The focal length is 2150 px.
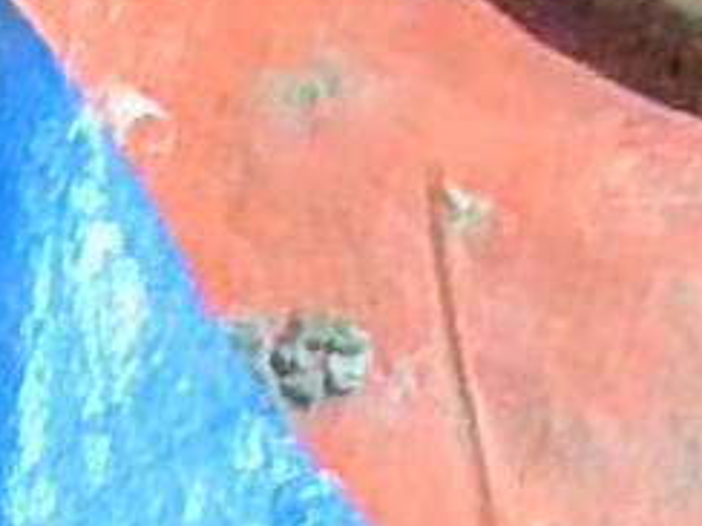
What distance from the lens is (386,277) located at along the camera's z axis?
680 mm

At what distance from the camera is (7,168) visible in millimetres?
634

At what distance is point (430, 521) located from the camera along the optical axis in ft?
2.10

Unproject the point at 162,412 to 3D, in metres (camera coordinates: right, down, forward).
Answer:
(-0.055, 0.043, 0.621)

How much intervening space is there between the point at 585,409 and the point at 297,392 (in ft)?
0.29

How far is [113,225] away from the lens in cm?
64.1

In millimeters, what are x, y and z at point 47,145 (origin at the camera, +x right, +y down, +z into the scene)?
(-91, -35, 639)

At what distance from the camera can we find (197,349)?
63.8cm

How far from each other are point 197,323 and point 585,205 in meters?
0.14

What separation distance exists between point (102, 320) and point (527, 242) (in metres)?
0.14

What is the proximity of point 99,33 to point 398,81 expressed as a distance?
10.1 centimetres

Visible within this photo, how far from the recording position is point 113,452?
60.8 cm

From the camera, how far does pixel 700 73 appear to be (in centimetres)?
71.2

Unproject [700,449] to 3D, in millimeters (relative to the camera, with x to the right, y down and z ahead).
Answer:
(105, 56, 659)

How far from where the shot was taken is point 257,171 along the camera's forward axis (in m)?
0.70

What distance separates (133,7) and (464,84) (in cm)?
11.4

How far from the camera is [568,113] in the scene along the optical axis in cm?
71.3
